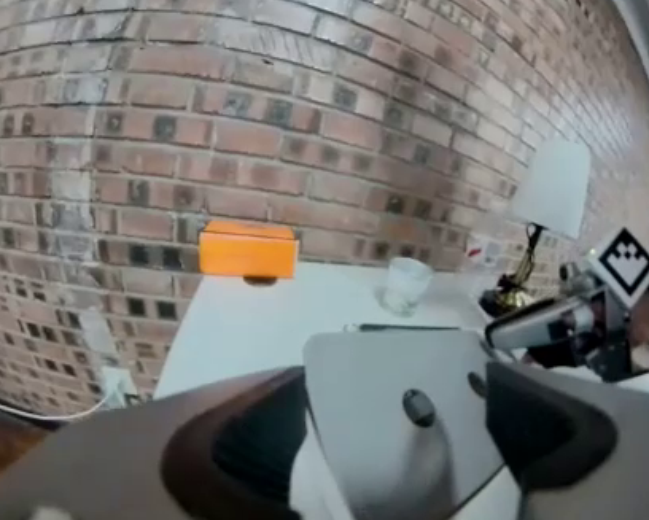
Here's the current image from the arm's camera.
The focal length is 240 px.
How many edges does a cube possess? A cube possesses twelve edges.
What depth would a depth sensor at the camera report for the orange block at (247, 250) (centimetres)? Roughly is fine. 40 centimetres
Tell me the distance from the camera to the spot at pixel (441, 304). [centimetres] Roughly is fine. 44 centimetres
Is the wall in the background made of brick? Yes, the wall in the background is made of brick.
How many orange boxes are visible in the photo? There is one orange box visible in the photo.
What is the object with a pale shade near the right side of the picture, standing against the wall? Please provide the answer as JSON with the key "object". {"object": "table lamp"}
